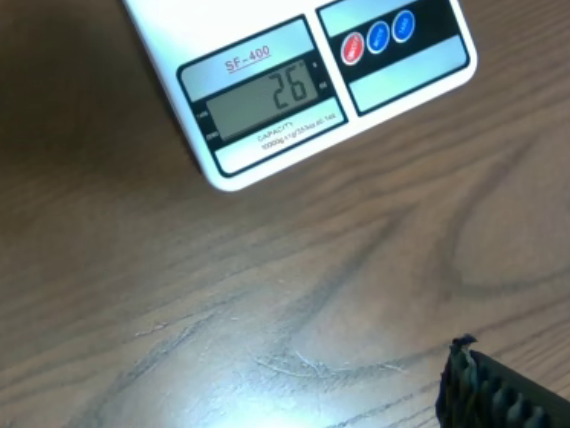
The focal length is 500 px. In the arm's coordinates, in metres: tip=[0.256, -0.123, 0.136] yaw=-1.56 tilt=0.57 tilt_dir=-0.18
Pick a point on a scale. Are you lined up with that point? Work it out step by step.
Scale: pixel (301, 22)
Where the gripper would land: (173, 304)
Error right in the image ≈ 0.057 m
Error up in the image ≈ 0.132 m
Image right, in the arm's axes = (cos(yaw), sin(yaw)) = (cos(-1.56), sin(-1.56)) = (0.011, -1.000)
Image up, in the arm's axes = (-sin(yaw), cos(yaw)) = (1.000, 0.011)
Move = error right × image right + error up × image up = 0.057 × (0.011, -1.000) + 0.132 × (1.000, 0.011) = (0.133, -0.056) m
Target = tip + move = (0.256, -0.123) + (0.133, -0.056) = (0.389, -0.179) m
Length of the move = √(0.133² + (-0.056)²) = 0.144 m
Lined up (within 0.02 m)? 0.144 ≥ 0.02, so no
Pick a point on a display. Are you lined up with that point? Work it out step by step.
Display: pixel (280, 90)
Where the gripper would land: (173, 304)
Error right in the image ≈ 0.047 m
Error up in the image ≈ 0.100 m
Image right, in the arm's axes = (cos(yaw), sin(yaw)) = (cos(-1.56), sin(-1.56)) = (0.011, -1.000)
Image up, in the arm's axes = (-sin(yaw), cos(yaw)) = (1.000, 0.011)
Move = error right × image right + error up × image up = 0.047 × (0.011, -1.000) + 0.100 × (1.000, 0.011) = (0.101, -0.046) m
Target = tip + move = (0.256, -0.123) + (0.101, -0.046) = (0.357, -0.169) m
Length of the move = √(0.101² + (-0.046)²) = 0.111 m
Lined up (within 0.02 m)? 0.111 ≥ 0.02, so no
